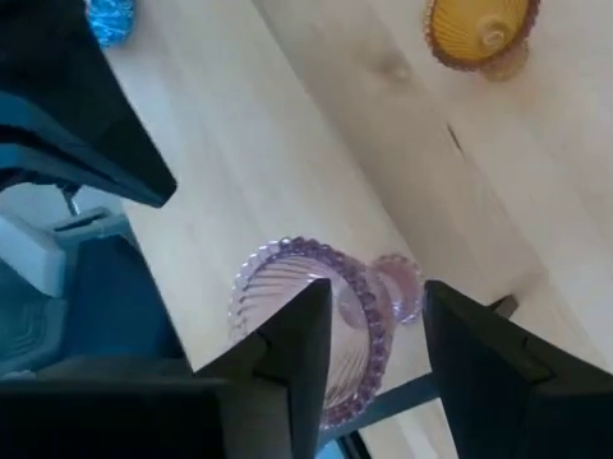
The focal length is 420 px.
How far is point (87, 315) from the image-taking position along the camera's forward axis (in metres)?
1.261

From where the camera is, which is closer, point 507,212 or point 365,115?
point 507,212

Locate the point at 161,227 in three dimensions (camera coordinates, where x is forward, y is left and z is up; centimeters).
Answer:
(33.3, 11.2, 0.2)

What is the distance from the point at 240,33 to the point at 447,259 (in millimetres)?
238

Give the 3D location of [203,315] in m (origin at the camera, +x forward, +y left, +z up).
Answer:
(0.312, 0.074, -0.063)

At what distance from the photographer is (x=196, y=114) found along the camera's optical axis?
30.4cm

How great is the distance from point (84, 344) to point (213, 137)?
121.8 centimetres

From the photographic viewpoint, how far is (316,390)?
8.2 centimetres

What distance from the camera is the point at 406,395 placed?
18.7 centimetres

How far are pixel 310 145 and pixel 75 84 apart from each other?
12.4cm

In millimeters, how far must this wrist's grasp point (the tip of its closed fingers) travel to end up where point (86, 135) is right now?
125

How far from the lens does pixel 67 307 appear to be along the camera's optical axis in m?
1.325

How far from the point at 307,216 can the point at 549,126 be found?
201 millimetres

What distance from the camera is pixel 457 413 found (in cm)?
8.1

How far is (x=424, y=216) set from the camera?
359 mm

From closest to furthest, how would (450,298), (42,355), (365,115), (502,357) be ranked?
1. (502,357)
2. (450,298)
3. (365,115)
4. (42,355)

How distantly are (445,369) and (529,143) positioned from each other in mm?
279

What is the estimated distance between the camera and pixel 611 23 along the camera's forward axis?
271mm

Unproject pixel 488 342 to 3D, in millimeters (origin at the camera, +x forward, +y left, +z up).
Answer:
(68, -31, -19)

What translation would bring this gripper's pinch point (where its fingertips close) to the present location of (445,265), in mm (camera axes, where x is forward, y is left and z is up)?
(243, -100, -13)

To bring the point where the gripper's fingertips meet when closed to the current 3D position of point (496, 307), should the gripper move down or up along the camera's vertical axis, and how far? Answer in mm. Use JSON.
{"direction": "down", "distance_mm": 46}

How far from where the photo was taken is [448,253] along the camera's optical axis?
0.349m

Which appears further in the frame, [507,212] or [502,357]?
[507,212]

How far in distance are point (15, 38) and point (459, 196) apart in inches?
11.83

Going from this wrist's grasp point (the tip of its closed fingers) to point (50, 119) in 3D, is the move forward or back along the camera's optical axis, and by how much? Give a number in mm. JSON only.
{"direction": "forward", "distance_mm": 45}

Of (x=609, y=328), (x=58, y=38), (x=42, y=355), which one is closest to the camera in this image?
(x=58, y=38)
